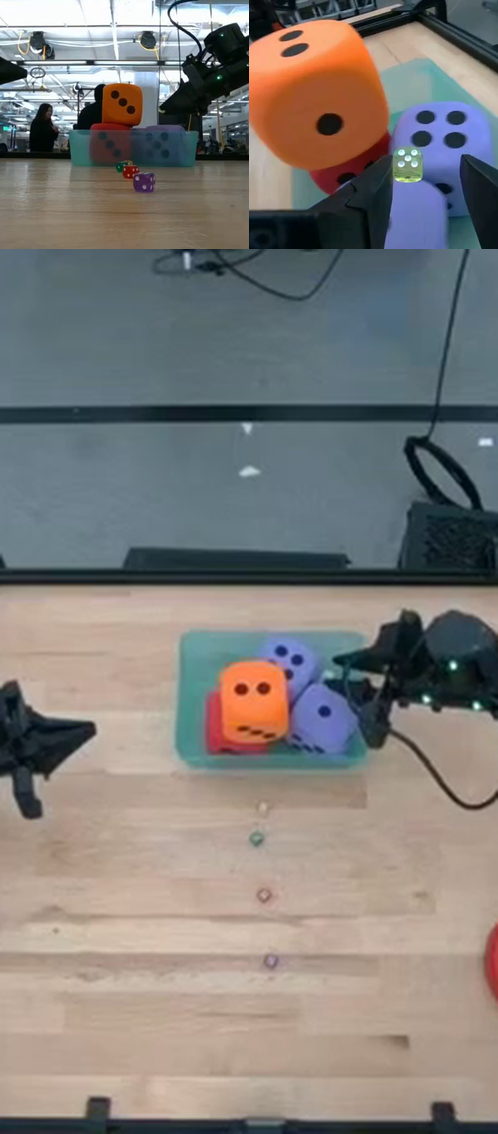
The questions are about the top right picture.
[request] How close are the fingertips to the tiny yellow-green die at (408, 166), distance-wise? Round it.
[reply] Around 1 cm.
